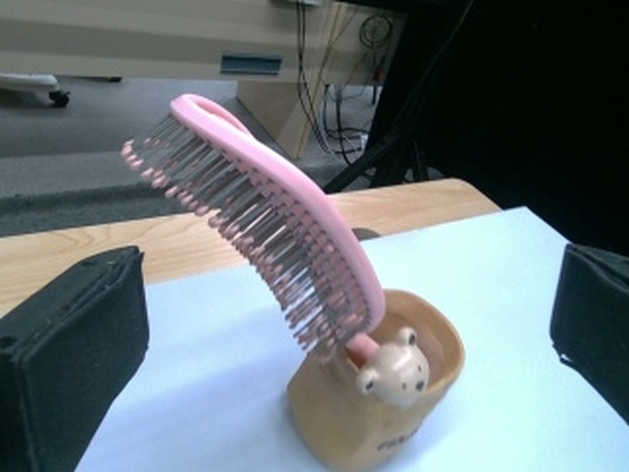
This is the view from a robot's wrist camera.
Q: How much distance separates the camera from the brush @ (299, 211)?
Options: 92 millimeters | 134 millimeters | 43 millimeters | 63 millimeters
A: 134 millimeters
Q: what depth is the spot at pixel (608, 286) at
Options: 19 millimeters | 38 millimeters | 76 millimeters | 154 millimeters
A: 76 millimeters
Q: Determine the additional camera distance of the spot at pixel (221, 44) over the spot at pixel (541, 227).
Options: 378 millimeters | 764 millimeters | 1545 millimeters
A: 764 millimeters
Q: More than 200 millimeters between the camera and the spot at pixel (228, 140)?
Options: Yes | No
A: No
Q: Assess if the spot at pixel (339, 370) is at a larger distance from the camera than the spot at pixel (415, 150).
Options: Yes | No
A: No
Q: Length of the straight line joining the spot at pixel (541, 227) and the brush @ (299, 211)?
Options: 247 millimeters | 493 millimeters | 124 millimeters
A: 493 millimeters
